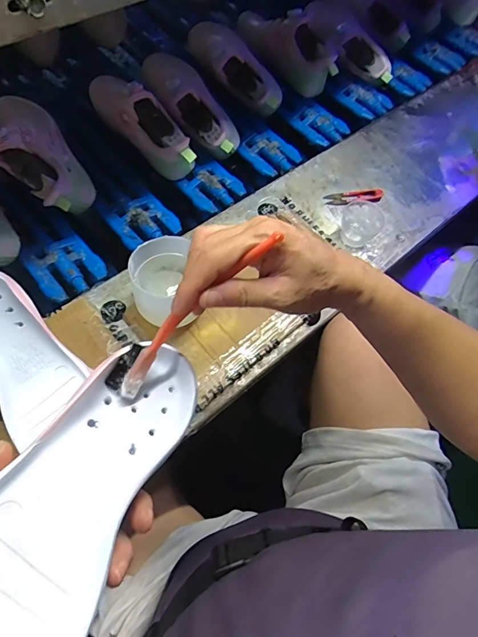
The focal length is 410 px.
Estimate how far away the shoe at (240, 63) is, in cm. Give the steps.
Opposite edges: (194, 25), (278, 108)
True size across the line of sight ~ 22.9 cm
Size in pixels = sqrt((278 - 194)**2 + (108 - 25)**2) = 118 px
Depth = focal length * true size / size in pixels = 410 * 22.9 / 118 = 79.6 cm
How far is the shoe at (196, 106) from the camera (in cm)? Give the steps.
Opposite edges: (152, 54), (231, 154)
True size across the line of sight ~ 23.0 cm
Size in pixels = sqrt((231 - 152)**2 + (154 - 54)**2) = 127 px
Depth = focal length * true size / size in pixels = 410 * 23.0 / 127 = 74.3 cm
